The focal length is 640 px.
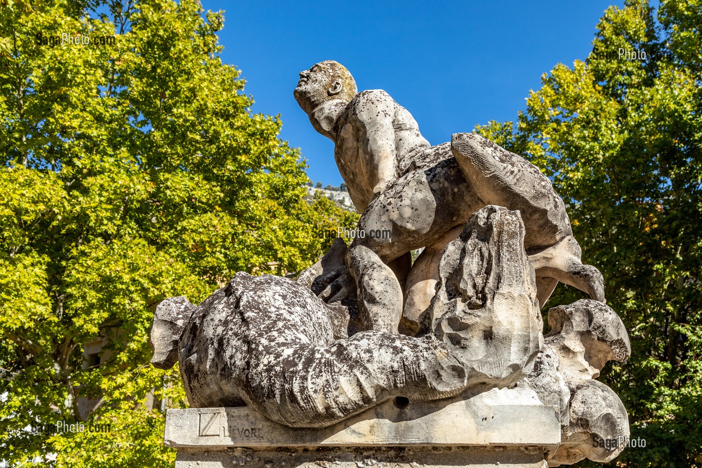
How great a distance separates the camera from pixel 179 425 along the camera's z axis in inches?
101

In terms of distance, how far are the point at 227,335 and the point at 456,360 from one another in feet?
3.07

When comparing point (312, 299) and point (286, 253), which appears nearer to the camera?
point (312, 299)

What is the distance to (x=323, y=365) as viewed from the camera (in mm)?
2256

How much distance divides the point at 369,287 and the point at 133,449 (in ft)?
29.5

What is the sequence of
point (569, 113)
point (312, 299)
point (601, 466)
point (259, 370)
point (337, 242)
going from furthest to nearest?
point (569, 113) → point (601, 466) → point (337, 242) → point (312, 299) → point (259, 370)

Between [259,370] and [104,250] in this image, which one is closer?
[259,370]

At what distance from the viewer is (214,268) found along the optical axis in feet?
42.7

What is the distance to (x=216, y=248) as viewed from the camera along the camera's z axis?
13031 mm

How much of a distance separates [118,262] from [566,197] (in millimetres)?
10043

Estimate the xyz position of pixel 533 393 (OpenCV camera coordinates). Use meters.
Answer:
(0.70, 0.61, 2.44)

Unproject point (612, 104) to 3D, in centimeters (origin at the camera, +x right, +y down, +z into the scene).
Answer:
(673, -332, 1634)

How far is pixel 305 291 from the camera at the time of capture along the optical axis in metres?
2.89

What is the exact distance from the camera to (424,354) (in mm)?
2180

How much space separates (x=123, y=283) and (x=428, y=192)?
8.92 meters

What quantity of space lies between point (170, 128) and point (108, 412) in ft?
20.9

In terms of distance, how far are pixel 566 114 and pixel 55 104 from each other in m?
12.5

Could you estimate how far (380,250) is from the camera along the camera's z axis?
3453 millimetres

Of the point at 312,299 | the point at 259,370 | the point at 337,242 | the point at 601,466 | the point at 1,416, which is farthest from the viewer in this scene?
the point at 601,466

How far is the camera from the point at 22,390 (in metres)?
11.6

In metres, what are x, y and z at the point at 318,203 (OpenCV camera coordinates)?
(-1.16, -1.09, 22.78)

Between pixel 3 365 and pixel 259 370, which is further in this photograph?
pixel 3 365

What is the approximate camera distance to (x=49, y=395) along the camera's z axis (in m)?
11.9
